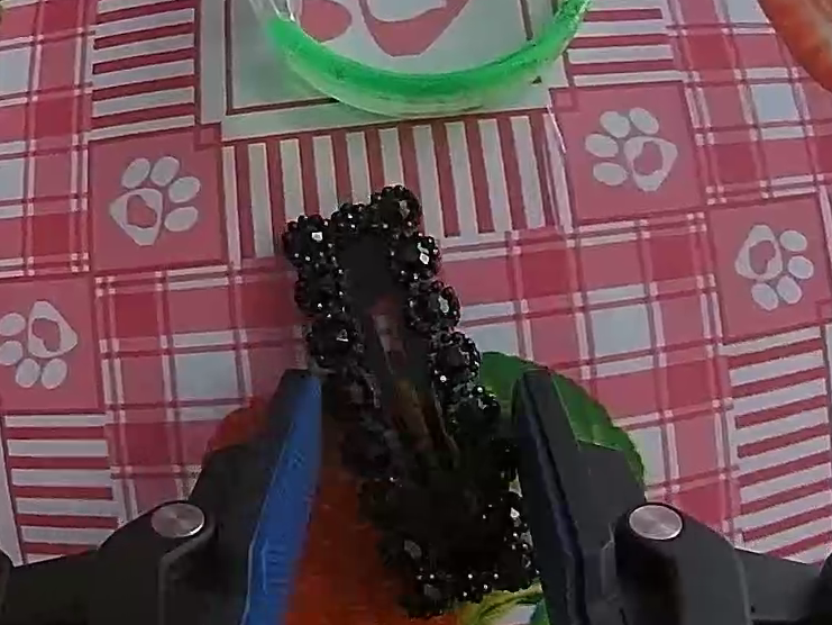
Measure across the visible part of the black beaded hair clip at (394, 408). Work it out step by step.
Actual span ≈ 2.7 cm
Opposite edges: (337, 429), (477, 378)
Span in the image = √((477 − 337)² + (429 − 378)²) = 149 px
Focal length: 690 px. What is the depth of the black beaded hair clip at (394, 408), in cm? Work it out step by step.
Depth = focal length × actual span ÷ span in the image = 690 × 2.7 ÷ 149 = 12.5 cm
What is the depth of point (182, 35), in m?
0.142
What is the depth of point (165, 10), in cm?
14.3
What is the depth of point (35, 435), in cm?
12.4
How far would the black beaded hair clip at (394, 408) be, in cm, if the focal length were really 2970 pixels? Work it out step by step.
Depth = focal length × actual span ÷ span in the image = 2970 × 2.7 ÷ 149 = 53.8 cm
